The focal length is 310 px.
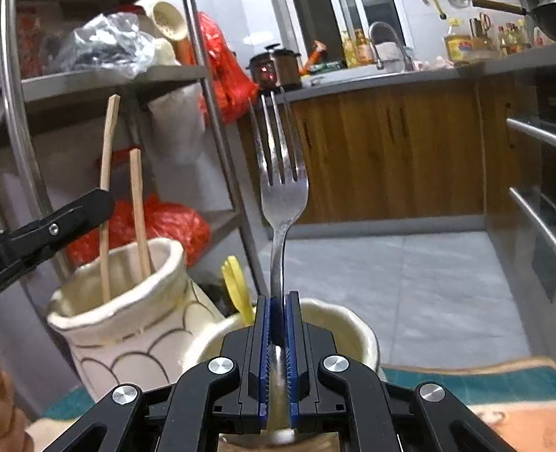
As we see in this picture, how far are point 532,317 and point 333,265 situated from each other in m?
0.910

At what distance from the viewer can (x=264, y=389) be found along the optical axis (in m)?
0.075

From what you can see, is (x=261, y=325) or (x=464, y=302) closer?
(x=261, y=325)

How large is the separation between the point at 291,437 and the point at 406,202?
1482 millimetres

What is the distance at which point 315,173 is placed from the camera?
1536mm

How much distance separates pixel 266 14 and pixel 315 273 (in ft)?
5.208

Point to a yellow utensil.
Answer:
(236, 283)

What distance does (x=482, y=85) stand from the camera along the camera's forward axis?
0.972 meters

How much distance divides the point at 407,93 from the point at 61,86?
129.0 cm

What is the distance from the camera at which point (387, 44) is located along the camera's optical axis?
60.81 inches

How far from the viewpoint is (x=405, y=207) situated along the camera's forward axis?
1.426m

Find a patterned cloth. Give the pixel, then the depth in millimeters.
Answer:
(506, 404), 146 millimeters

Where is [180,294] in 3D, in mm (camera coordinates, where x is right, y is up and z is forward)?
(-44, -31, 134)

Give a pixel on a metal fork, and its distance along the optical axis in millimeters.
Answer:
(281, 193), 166 millimeters

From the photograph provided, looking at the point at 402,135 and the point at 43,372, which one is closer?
the point at 43,372

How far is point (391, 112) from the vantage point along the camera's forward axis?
4.176ft

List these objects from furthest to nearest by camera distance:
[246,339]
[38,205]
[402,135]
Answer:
[402,135] → [38,205] → [246,339]

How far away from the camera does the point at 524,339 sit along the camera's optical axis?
0.686 meters

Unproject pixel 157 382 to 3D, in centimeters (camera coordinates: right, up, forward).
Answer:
(-5.3, -6.8, 11.6)

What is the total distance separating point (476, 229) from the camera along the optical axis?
1.320m
